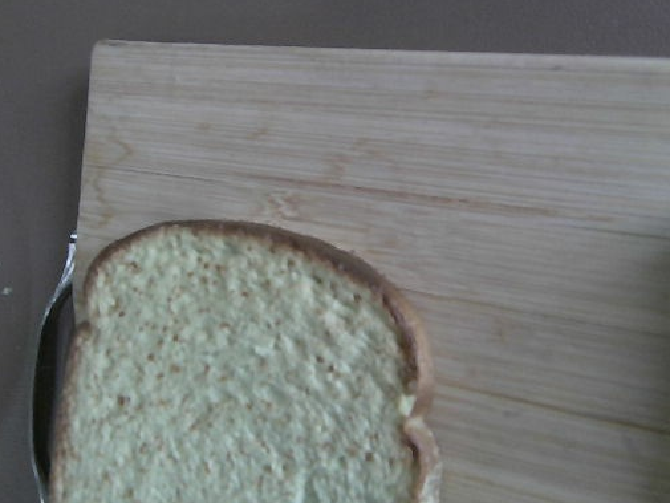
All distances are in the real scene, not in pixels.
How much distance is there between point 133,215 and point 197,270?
53mm

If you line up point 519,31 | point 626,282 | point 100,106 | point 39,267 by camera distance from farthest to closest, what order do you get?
point 39,267 > point 100,106 > point 519,31 > point 626,282

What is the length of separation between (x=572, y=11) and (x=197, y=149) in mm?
115

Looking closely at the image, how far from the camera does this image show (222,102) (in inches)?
7.24

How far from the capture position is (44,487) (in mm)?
223

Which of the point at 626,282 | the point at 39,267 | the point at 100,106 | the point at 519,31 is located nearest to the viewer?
the point at 626,282

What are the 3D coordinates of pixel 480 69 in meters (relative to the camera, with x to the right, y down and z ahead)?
(0.038, -0.047, 0.158)

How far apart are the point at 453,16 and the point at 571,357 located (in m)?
0.100

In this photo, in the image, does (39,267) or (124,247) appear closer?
(124,247)

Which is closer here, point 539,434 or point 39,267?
point 539,434

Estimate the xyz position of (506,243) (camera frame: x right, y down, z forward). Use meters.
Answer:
(0.044, -0.002, 0.157)

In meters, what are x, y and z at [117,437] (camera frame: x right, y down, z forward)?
(-0.056, 0.048, 0.161)

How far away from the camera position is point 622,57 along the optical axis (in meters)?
0.148

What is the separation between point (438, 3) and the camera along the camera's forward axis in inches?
6.99

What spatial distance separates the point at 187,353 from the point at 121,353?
2.0cm

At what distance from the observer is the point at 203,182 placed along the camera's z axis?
187mm

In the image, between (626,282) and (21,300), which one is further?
(21,300)

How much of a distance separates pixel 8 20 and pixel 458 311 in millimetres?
204

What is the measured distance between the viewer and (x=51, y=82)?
8.97 inches

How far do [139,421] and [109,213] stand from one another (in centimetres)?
7.2

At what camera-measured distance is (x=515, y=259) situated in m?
0.156

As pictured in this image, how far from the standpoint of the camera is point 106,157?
198 mm

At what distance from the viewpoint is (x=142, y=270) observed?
161 mm
